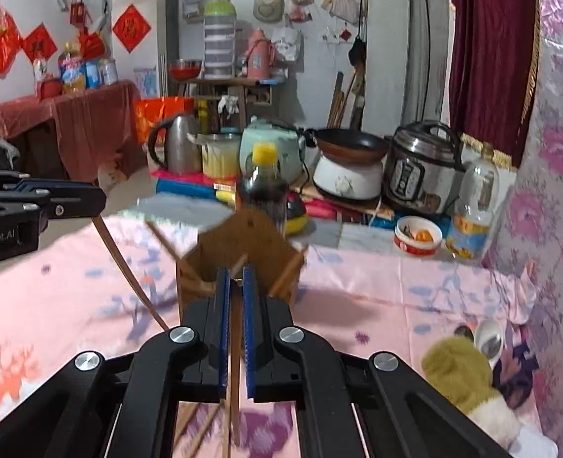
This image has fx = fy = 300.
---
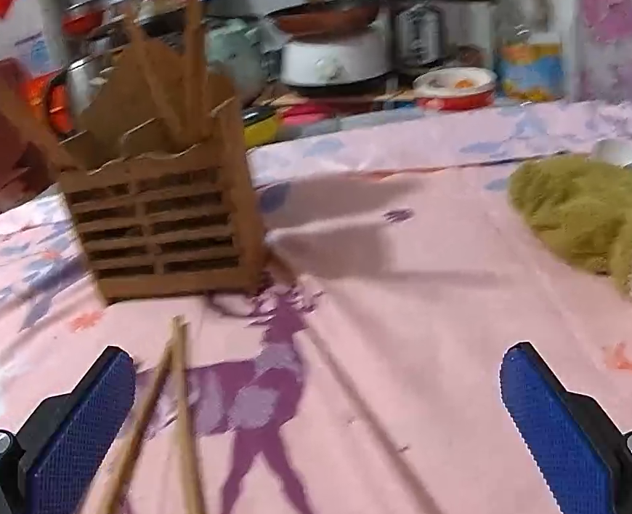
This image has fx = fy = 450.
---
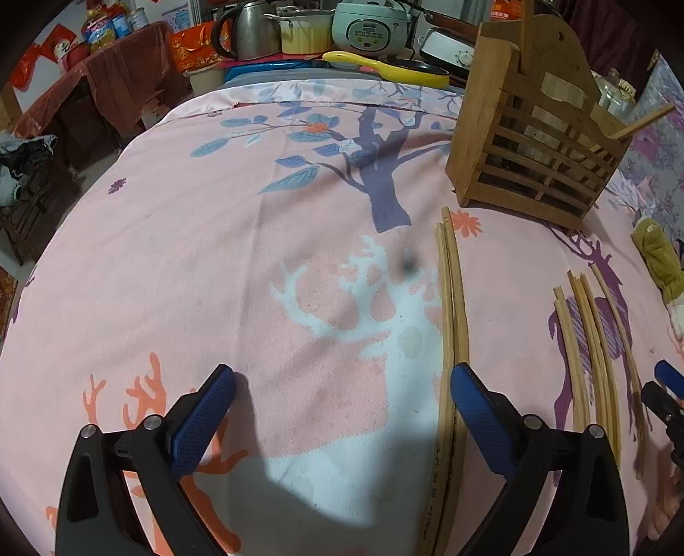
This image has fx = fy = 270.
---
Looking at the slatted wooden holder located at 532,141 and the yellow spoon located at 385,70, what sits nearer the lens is the slatted wooden holder.
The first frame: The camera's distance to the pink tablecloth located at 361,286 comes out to 1.8 feet.
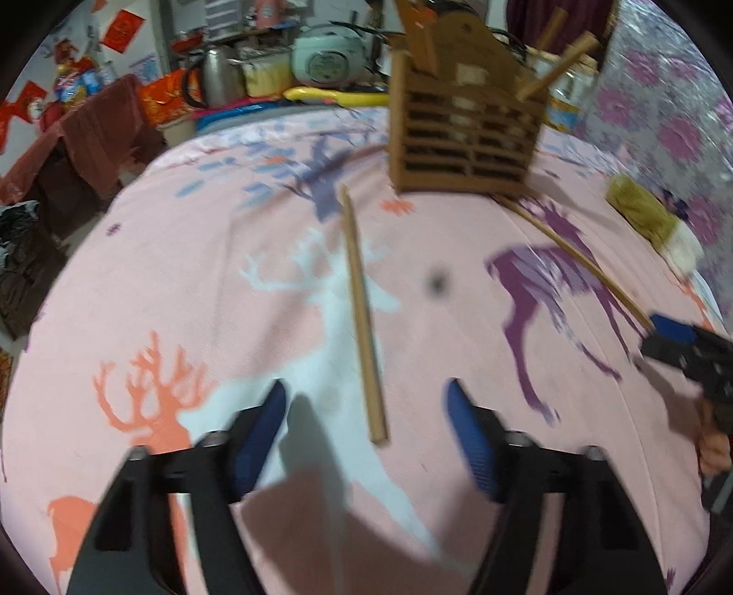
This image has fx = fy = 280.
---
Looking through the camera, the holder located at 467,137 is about 0.7 feet away.
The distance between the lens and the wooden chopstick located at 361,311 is 0.5 feet.
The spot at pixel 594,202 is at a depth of 0.9 feet.
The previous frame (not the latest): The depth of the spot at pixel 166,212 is 0.5 feet.
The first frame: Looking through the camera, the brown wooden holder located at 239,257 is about 1.3 feet away.
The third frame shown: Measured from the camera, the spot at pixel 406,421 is 0.3 feet away.
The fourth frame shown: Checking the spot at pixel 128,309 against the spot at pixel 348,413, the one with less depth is the spot at pixel 348,413.
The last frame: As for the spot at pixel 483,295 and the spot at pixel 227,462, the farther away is the spot at pixel 483,295.
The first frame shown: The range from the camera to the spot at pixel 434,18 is 5.3 feet.
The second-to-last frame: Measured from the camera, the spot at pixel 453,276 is 0.5 feet away.
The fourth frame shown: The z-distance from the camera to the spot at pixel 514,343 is 0.5 feet.
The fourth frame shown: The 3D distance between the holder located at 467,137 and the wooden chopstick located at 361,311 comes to 0.6 feet.
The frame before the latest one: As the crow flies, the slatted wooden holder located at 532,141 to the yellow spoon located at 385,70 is 1.4 feet.
